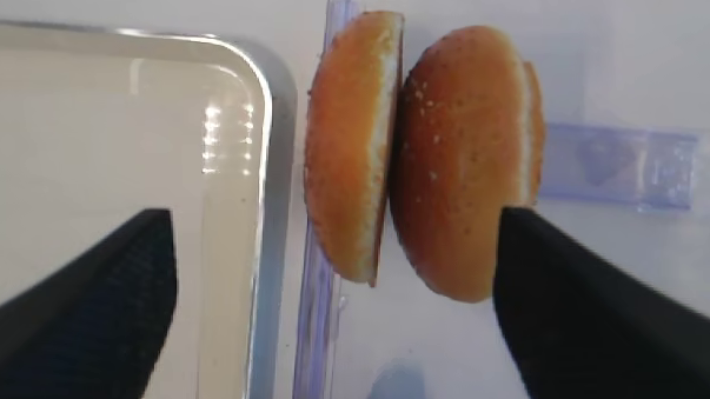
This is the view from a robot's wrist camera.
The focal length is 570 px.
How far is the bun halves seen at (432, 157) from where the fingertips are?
Around 0.060m to the bun halves seen at (432, 157).

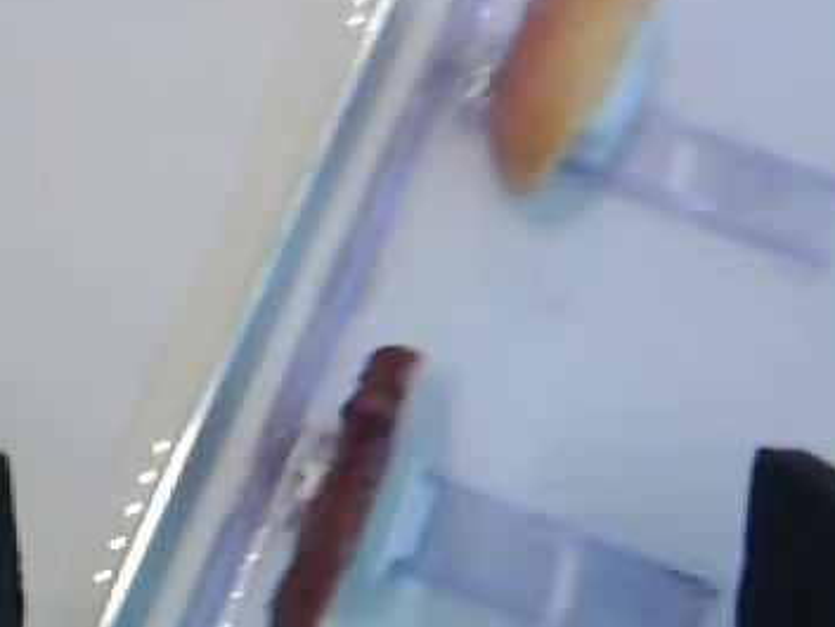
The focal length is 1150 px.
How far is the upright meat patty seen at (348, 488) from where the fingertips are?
Around 0.181m to the upright meat patty seen at (348, 488).

